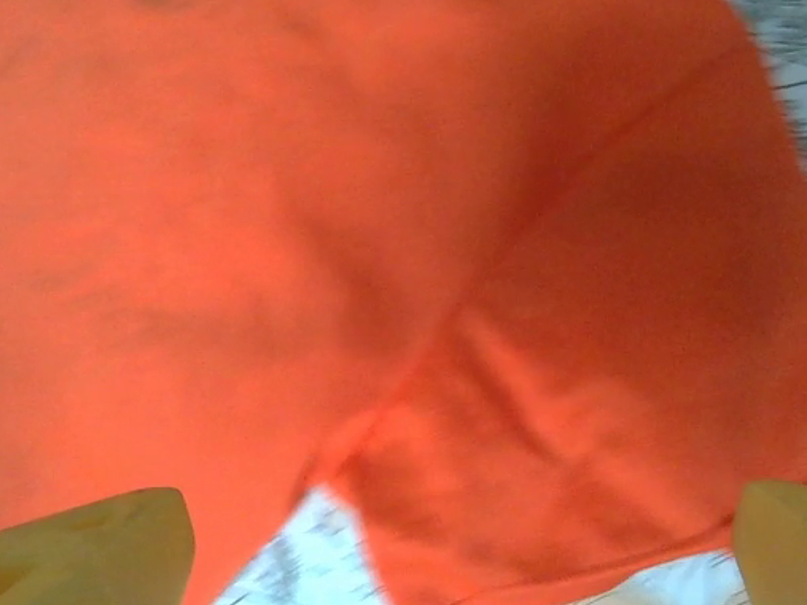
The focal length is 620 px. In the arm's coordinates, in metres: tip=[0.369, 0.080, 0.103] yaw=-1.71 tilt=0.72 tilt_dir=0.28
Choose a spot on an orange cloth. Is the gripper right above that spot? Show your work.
Orange cloth: at (403, 201)
Spot straight below the gripper: (565, 462)
Gap right in the picture ~ -0.048 m
Gap up in the picture ~ 0.081 m
Picture right, in the arm's axes = (cos(yaw), sin(yaw)) = (cos(-1.71), sin(-1.71)) = (-0.139, -0.990)
Picture up, in the arm's axes = (-sin(yaw), cos(yaw)) = (0.990, -0.139)
Move = gap right * picture right + gap up * picture up = -0.048 * (-0.139, -0.990) + 0.081 * (0.990, -0.139) = (0.087, 0.036) m
Target = tip + move = (0.369, 0.080) + (0.087, 0.036) = (0.456, 0.116) m
Distance to move = sqrt(0.087**2 + 0.036**2) = 0.094 m
Lined up (within 0.02 m)? 0.094 >= 0.02, so no
